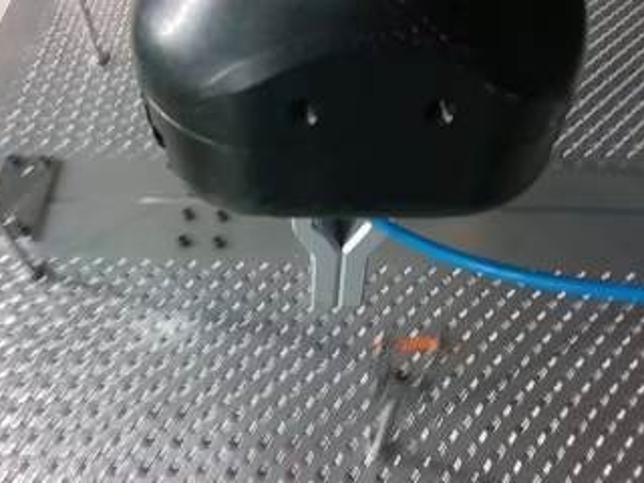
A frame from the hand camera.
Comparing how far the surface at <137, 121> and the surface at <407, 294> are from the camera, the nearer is the surface at <407, 294>.
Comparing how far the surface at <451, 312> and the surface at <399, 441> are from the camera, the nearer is the surface at <399, 441>.
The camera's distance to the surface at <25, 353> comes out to 46 centimetres.
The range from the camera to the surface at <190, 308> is 48 centimetres.
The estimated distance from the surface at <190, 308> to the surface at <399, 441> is 19 centimetres.
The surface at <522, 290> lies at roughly 50 centimetres from the camera.
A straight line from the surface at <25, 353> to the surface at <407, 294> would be 30 centimetres long.
